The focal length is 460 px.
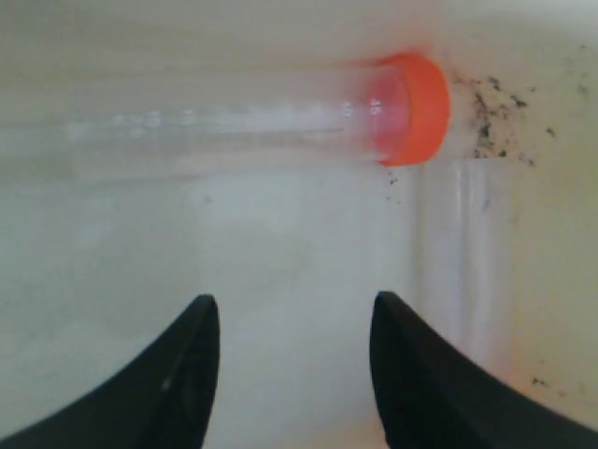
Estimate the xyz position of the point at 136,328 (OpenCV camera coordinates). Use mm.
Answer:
(-50, 38, 143)

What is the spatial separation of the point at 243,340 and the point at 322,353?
0.096 feet

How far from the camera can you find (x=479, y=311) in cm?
17.7

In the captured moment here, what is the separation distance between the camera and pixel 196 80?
0.140 m

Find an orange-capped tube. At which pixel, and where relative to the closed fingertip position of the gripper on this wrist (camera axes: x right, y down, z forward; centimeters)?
[281,123], offset (-0.5, -5.8, 2.6)

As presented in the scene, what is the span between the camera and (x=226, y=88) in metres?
0.142

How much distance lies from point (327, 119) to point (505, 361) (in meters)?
0.116

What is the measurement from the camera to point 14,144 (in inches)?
5.06

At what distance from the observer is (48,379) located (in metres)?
0.136

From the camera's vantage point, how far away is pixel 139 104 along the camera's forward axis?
13.5 cm

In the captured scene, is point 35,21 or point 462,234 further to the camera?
point 462,234

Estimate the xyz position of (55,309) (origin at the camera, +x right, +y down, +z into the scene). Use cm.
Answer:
(-7.1, 3.0, 13.5)

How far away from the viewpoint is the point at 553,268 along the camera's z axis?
16.0 cm

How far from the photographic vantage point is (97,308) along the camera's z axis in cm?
13.9

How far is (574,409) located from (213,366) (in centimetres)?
12.3
